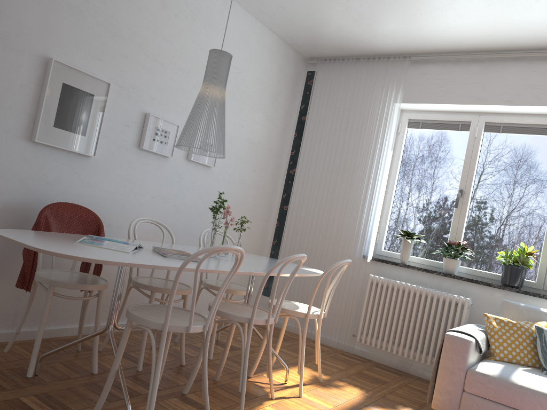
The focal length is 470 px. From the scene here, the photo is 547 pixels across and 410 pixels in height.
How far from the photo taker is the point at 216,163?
13.9ft

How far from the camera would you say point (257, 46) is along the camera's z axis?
452 centimetres

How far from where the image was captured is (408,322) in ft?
13.4

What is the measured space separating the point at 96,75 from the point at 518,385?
3.28 meters

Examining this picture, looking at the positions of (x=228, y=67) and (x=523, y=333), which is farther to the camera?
(x=523, y=333)

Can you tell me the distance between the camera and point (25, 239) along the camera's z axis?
203 centimetres

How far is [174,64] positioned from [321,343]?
290cm

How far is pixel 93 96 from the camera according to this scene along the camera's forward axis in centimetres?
315

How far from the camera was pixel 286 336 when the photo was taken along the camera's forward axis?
4656 mm

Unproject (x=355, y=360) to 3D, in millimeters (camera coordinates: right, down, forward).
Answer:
(736, 1323, 4250)

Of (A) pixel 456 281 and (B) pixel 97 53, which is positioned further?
(A) pixel 456 281

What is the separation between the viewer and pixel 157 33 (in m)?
3.55

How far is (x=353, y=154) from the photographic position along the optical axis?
15.4ft

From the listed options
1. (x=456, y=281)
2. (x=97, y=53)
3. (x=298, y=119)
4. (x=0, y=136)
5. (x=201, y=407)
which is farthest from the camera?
(x=298, y=119)

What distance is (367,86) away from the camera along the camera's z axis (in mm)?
4713

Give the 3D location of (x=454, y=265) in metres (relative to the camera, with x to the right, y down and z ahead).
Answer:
(1.58, 0.46, 4.14)

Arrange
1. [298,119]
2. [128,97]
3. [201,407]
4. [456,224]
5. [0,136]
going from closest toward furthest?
[201,407], [0,136], [128,97], [456,224], [298,119]

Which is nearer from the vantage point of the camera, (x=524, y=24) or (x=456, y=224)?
(x=524, y=24)

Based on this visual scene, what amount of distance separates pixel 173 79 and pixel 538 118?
311 cm

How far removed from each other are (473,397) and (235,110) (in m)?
3.01

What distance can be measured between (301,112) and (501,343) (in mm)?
3074

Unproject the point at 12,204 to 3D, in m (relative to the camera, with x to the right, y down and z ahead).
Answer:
(-1.58, -0.05, 2.87)

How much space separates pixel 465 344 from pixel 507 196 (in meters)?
1.80
